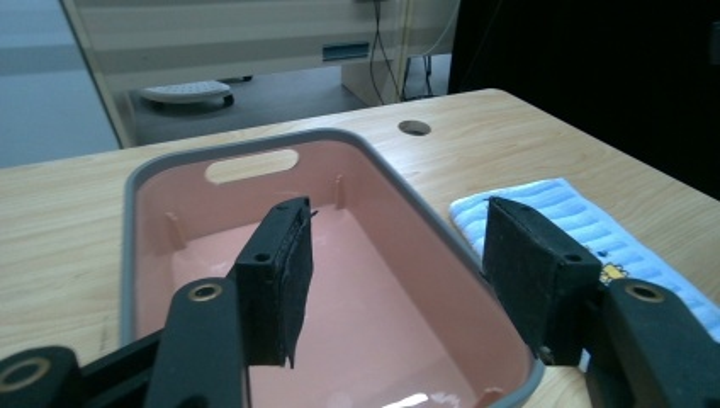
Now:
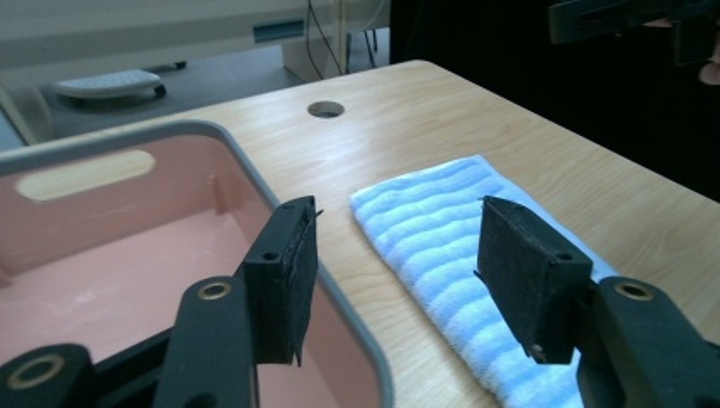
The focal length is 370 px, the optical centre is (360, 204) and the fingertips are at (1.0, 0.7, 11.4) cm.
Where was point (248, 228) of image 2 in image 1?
[366, 223]
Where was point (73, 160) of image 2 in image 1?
[244, 154]
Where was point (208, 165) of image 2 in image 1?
[339, 166]
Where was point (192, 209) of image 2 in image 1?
[318, 203]
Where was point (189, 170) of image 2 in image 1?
[322, 169]
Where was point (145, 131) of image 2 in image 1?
[298, 134]
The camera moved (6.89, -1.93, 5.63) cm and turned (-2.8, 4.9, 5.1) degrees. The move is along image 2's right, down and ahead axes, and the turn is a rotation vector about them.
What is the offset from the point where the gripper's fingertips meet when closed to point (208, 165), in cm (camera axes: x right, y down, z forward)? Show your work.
Same point in image 1: (339, 166)
Lens distortion: small
Corrected for the turn = (339, 166) rotated by (2.8, -4.9, -5.1) degrees = (303, 151)
Shift in x = 303 − 208 = 95 px
Pixels from centre = 303 − 360 = -57 px
Depth = (focal length × move right − pixels from centre × move ahead) / shift = (370 × 6.89 − (-57) × 5.63) / 95 = (2549.3 − (-320.91)) / 95 = 2870.21 / 95 = 30.2 cm
Right of the camera = (x − centre x) × depth / focal length = (208 − 360) × 30.2 / 370 = -12.4 cm
Down from the camera = (y − centre y) × depth / focal length = (165 − 204) × 30.2 / 370 = -3.2 cm
Offset = (right, down, depth) − fingertips = (-12.4, -3.2, 30.2) − (1.0, 0.7, 11.4) = (-13.4, -3.9, 18.8) cm
Between the fingers? no
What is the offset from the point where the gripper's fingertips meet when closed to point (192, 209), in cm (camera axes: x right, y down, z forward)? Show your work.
Same point in image 1: (318, 203)
Lens distortion: small
Corrected for the turn = (318, 203) rotated by (2.8, -4.9, -5.1) degrees = (285, 190)
Shift in x = 285 − 192 = 93 px
Pixels from centre = 285 − 360 = -75 px
Depth = (focal length × move right − pixels from centre × move ahead) / shift = (370 × 6.89 − (-75) × 5.63) / 93 = (2549.3 − (-422.25)) / 93 = 2971.55 / 93 = 32.0 cm
Right of the camera = (x − centre x) × depth / focal length = (192 − 360) × 32.0 / 370 = -14.5 cm
Down from the camera = (y − centre y) × depth / focal length = (209 − 204) × 32.0 / 370 = 0.4 cm
Offset = (right, down, depth) − fingertips = (-14.5, 0.4, 32.0) − (1.0, 0.7, 11.4) = (-15.5, -0.3, 20.6) cm
Between the fingers? no
